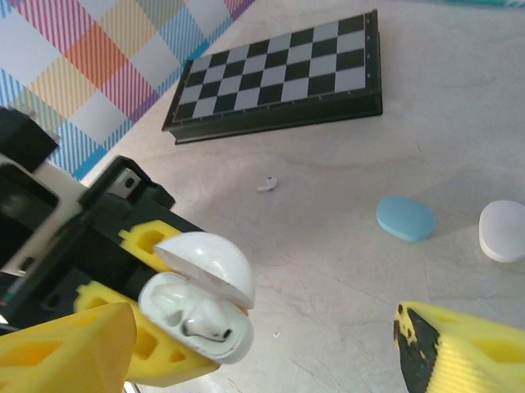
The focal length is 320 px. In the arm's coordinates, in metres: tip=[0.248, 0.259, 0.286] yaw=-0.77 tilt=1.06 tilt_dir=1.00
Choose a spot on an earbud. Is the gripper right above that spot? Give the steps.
Earbud: pixel (207, 322)
Where the gripper would land: (361, 376)
Gap right in the picture ~ -0.028 m
Gap up in the picture ~ 0.005 m
Picture right, in the arm's axes = (cos(yaw), sin(yaw)) = (cos(-0.77), sin(-0.77)) = (0.718, -0.696)
Picture up, in the arm's axes = (-sin(yaw), cos(yaw)) = (0.696, 0.718)
Move = gap right * picture right + gap up * picture up = -0.028 * (0.718, -0.696) + 0.005 * (0.696, 0.718) = (-0.017, 0.023) m
New position = tip + move = (0.248, 0.259) + (-0.017, 0.023) = (0.231, 0.282) m
Distance to move = sqrt((-0.017)**2 + 0.023**2) = 0.029 m
Lined up (within 0.02 m)? 0.029 >= 0.02, so no
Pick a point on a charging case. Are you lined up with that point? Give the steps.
Charging case: pixel (212, 268)
Where the gripper would land: (361, 376)
Gap right in the picture ~ -0.021 m
Gap up in the picture ~ 0.020 m
Picture right, in the arm's axes = (cos(yaw), sin(yaw)) = (cos(-0.77), sin(-0.77)) = (0.718, -0.696)
Picture up, in the arm's axes = (-sin(yaw), cos(yaw)) = (0.696, 0.718)
Move = gap right * picture right + gap up * picture up = -0.021 * (0.718, -0.696) + 0.020 * (0.696, 0.718) = (-0.001, 0.029) m
New position = tip + move = (0.248, 0.259) + (-0.001, 0.029) = (0.247, 0.288) m
Distance to move = sqrt((-0.001)**2 + 0.029**2) = 0.029 m
Lined up (within 0.02 m)? 0.029 >= 0.02, so no
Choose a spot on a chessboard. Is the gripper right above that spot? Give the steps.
Chessboard: pixel (312, 75)
Where the gripper would land: (361, 376)
Gap right in the picture ~ 0.002 m
Gap up in the picture ~ 0.390 m
Picture right, in the arm's axes = (cos(yaw), sin(yaw)) = (cos(-0.77), sin(-0.77)) = (0.718, -0.696)
Picture up, in the arm's axes = (-sin(yaw), cos(yaw)) = (0.696, 0.718)
Move = gap right * picture right + gap up * picture up = 0.002 * (0.718, -0.696) + 0.390 * (0.696, 0.718) = (0.273, 0.279) m
New position = tip + move = (0.248, 0.259) + (0.273, 0.279) = (0.521, 0.538) m
Distance to move = sqrt(0.273**2 + 0.279**2) = 0.390 m
Lined up (within 0.02 m)? 0.390 >= 0.02, so no
